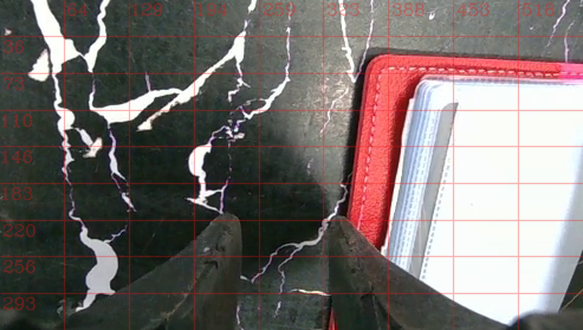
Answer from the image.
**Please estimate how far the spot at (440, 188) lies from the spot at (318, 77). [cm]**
About 4.6 cm.

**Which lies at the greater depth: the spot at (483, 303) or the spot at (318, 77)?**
The spot at (483, 303).

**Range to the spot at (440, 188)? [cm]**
About 14.3 cm.

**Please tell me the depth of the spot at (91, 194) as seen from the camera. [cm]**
About 13.8 cm.

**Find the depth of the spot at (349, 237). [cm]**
About 12.2 cm.

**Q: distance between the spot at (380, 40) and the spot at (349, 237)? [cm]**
About 5.3 cm.

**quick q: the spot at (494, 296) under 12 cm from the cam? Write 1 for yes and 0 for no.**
0

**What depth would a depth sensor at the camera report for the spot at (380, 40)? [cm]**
About 13.6 cm.

